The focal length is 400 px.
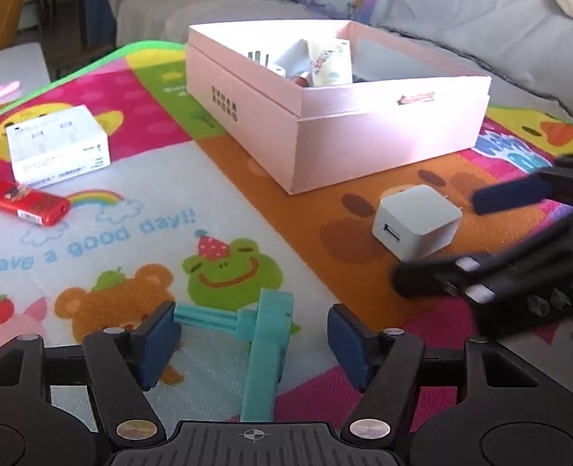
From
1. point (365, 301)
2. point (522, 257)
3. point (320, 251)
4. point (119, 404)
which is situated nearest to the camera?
point (119, 404)

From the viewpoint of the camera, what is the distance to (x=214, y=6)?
118.2 cm

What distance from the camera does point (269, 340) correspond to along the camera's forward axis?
0.12 metres

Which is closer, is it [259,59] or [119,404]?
[119,404]

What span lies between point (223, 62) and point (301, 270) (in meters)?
0.17

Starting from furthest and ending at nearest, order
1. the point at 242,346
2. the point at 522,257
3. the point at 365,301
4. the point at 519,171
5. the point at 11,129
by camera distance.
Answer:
1. the point at 519,171
2. the point at 11,129
3. the point at 365,301
4. the point at 242,346
5. the point at 522,257

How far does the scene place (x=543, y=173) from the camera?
0.638 ft

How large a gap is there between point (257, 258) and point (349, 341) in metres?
0.10

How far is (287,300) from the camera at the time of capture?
0.448ft

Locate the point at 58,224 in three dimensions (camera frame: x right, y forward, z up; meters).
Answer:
(-0.130, 0.200, 0.004)

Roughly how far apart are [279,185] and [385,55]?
0.759ft

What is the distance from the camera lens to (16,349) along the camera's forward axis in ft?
0.25

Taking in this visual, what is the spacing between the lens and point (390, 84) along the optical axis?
0.756 ft

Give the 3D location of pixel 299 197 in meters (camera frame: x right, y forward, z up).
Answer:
(0.008, 0.242, 0.022)

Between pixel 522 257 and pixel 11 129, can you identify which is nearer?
pixel 522 257

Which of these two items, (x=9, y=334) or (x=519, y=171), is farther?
(x=519, y=171)

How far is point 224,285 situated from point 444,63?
0.941 ft

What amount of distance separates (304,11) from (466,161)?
1158 mm

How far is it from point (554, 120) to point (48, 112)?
65.4 centimetres

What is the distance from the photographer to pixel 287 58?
38.6 cm

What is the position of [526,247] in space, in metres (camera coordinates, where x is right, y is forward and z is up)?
(0.091, 0.130, -0.006)

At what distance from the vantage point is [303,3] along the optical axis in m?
1.34

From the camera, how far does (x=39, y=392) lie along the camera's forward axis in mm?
63
